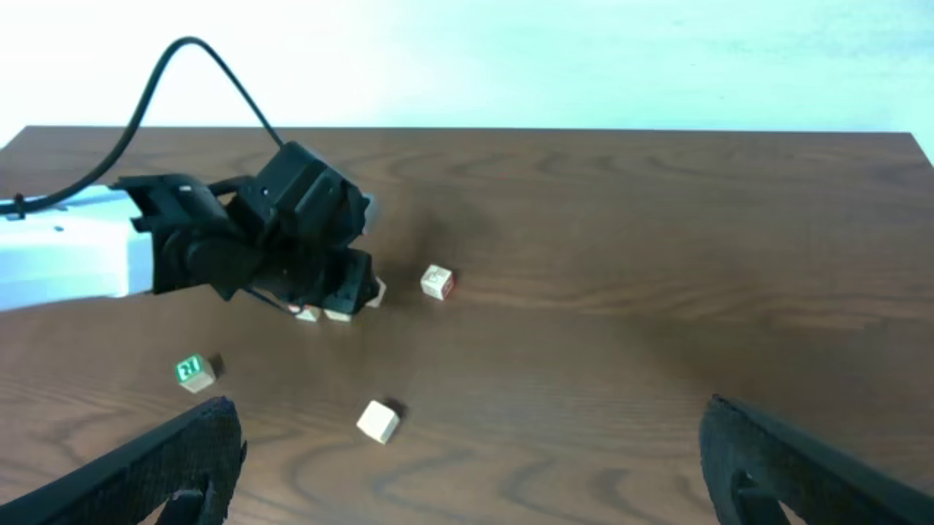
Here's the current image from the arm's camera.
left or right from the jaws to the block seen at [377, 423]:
left
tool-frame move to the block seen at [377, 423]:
left 3.6 inches; down 11.6 inches; forward 12.3 inches
